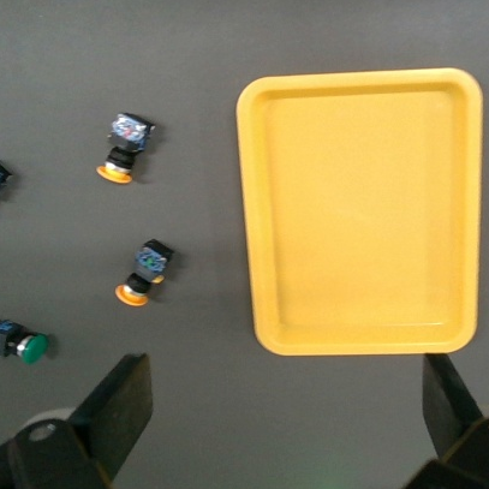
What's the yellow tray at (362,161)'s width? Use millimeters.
265

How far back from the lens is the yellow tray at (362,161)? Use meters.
0.543

